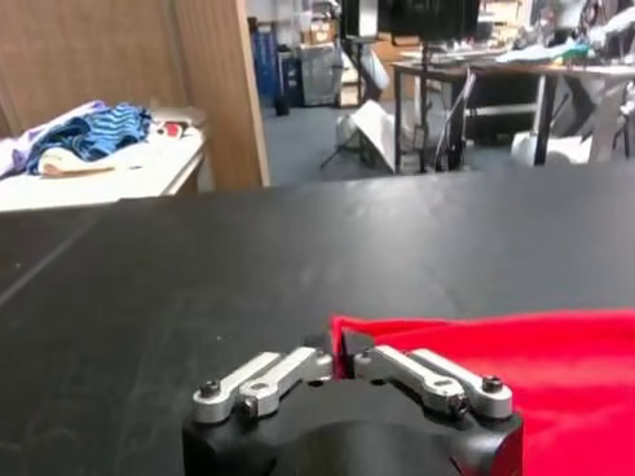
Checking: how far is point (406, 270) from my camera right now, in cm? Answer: 33.6
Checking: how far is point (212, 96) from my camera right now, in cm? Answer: 107.8
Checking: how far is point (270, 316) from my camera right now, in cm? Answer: 29.4
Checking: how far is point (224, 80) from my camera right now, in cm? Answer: 98.2
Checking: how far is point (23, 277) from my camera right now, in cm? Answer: 37.3
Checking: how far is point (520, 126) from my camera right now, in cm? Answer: 369.4
